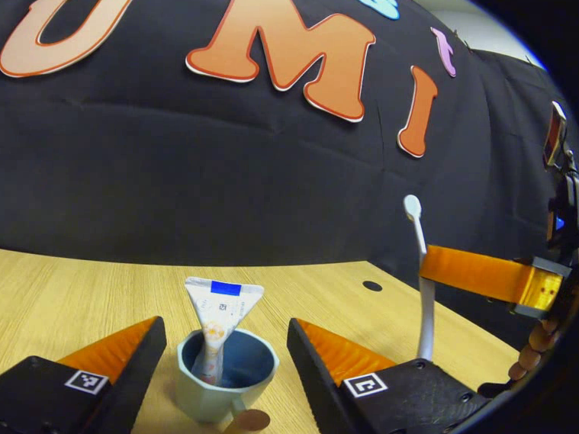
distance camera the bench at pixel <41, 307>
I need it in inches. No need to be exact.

8 inches

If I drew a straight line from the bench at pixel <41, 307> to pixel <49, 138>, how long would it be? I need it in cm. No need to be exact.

32 centimetres

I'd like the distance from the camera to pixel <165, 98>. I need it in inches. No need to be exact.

13 inches

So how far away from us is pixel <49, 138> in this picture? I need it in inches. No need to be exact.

9 inches

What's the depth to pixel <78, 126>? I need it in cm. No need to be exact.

26 centimetres

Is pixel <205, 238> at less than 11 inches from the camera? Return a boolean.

False

